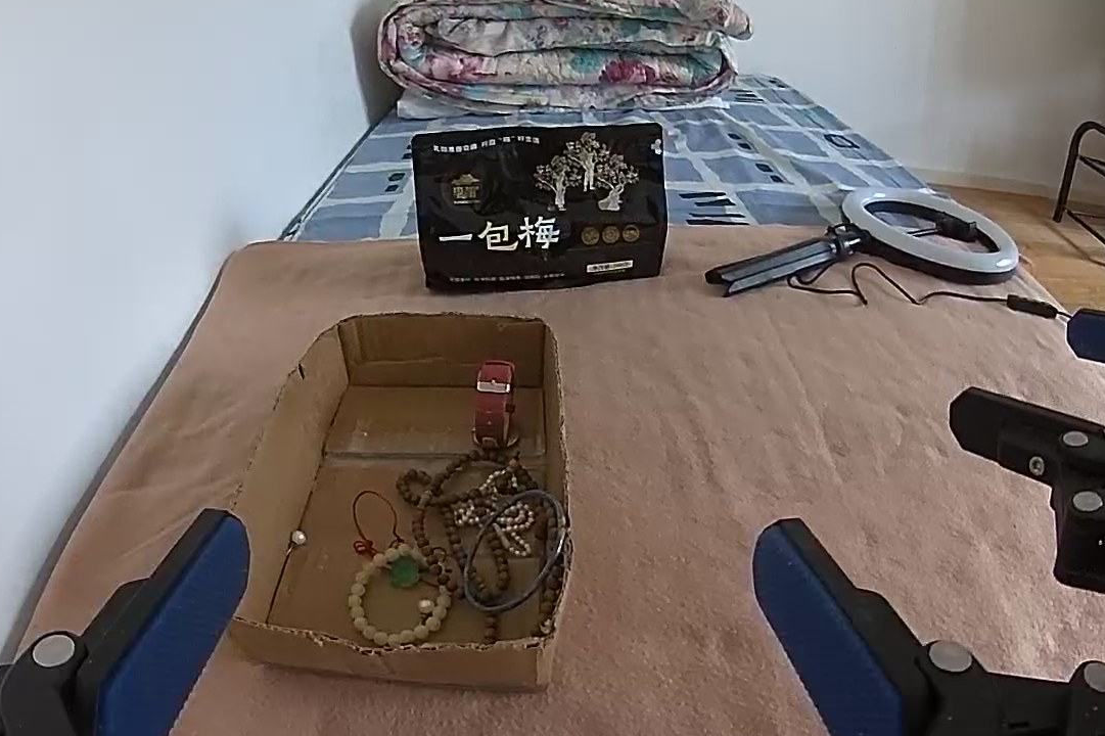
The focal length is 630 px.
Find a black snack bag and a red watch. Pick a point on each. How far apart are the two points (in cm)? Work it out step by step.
Black snack bag: at (540, 219), depth ≈ 58.0 cm
Red watch: at (494, 399), depth ≈ 39.2 cm
Difference across the image ≈ 15.6 cm
Depth difference = 58.0 - 39.2 = 18.8 cm
Total distance = sqrt(difference across the image^2 + depth difference^2) = sqrt(15.6^2 + 18.8^2) = 24.4 cm
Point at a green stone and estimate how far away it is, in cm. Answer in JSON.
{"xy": [405, 568], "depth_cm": 34.0}
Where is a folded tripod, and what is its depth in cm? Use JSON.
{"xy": [881, 240], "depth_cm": 62.1}
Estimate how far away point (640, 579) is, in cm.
33.7
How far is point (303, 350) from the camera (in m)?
0.55
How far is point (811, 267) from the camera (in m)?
0.60
